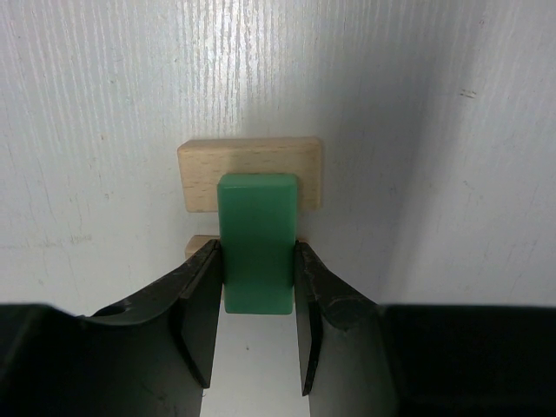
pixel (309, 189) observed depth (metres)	0.146
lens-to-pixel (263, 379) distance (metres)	0.211
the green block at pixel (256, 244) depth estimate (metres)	0.139
